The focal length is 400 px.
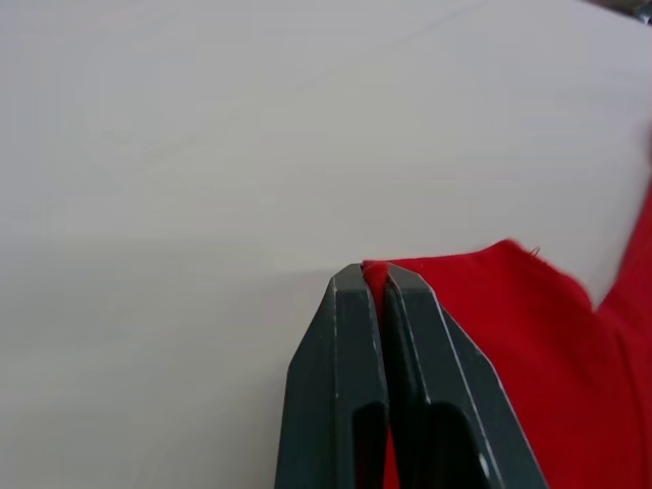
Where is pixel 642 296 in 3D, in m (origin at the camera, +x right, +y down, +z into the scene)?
(0.112, 0.019, 0.140)

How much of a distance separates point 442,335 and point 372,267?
26 mm

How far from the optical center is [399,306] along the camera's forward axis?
0.070 metres

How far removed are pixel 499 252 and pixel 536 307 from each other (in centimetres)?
2.1

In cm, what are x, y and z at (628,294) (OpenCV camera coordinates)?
(10.7, 1.8, 14.1)

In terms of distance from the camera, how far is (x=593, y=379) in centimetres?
11.5

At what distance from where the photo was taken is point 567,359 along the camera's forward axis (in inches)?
4.58

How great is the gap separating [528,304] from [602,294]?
3.1 cm

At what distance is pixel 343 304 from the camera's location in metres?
0.069

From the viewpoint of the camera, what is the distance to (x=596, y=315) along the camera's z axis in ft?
0.414

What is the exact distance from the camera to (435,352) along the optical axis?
0.062 metres

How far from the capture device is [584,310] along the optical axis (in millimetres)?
126

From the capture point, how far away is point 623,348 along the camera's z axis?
0.120m

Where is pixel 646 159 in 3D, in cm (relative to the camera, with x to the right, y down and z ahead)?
(19.0, -5.0, 23.5)

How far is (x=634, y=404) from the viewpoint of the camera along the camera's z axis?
112 millimetres
